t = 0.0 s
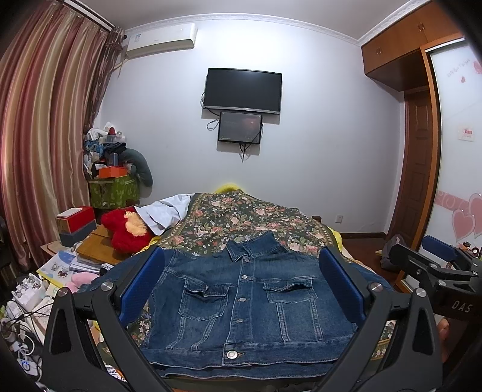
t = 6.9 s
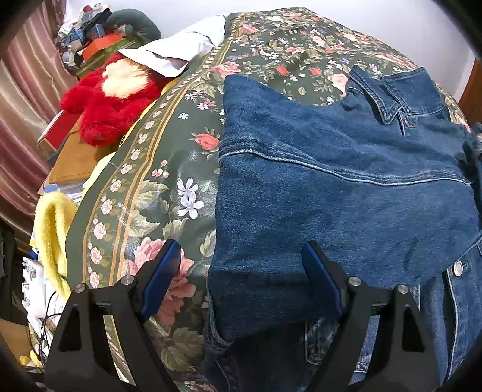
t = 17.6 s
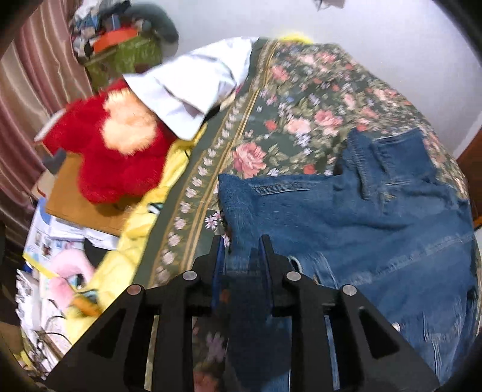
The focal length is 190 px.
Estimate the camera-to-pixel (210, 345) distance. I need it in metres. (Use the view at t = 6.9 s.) roughly 0.08 m
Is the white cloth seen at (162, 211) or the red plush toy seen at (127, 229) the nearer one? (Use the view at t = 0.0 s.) the red plush toy
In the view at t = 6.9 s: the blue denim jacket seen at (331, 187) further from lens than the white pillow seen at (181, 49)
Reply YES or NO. NO
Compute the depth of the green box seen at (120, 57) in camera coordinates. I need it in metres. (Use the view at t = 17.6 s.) roughly 0.71 m
